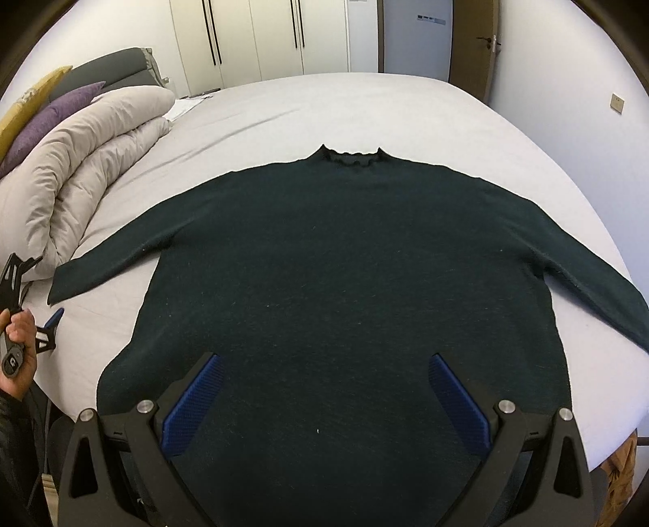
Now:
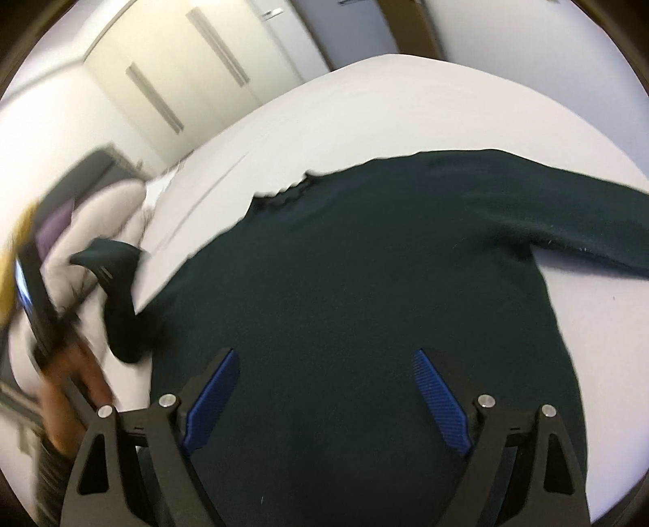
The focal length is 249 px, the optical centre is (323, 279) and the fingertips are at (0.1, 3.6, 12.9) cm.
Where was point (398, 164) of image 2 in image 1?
[461, 178]
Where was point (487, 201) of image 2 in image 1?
[521, 231]
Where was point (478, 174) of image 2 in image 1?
[519, 212]
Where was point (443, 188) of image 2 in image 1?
[495, 210]
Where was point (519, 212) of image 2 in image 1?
[540, 247]
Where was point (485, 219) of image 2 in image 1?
[519, 241]
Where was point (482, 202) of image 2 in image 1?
[518, 231]
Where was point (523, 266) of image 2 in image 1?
[539, 281]
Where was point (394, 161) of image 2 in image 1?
[459, 175]
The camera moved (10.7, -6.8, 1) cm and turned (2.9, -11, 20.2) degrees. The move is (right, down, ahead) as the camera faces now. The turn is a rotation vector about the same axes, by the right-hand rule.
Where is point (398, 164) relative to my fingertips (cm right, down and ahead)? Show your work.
Same point in image 1: (461, 178)
Lens distortion: too large to triangulate
Depth by eye ≈ 26.4 cm
Right of the camera ≈ 8.9 cm
Down from the camera ≈ -13.7 cm
Offset = (right, down, depth) - fingertips = (8.9, -13.7, 26.4) - (0.1, 3.6, 12.9) = (8.8, -17.3, 13.5) cm
Would closing now pinch that exact spot? no
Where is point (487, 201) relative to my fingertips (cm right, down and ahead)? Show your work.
Same point in image 1: (521, 231)
Lens distortion: too large to triangulate
Depth by eye ≈ 17.9 cm
Right of the camera ≈ 14.6 cm
Down from the camera ≈ -7.0 cm
Offset = (right, down, depth) - fingertips = (14.6, -7.0, 17.9) - (0.1, 3.6, 12.9) = (14.5, -10.6, 5.0) cm
Would closing now pinch that exact spot? no
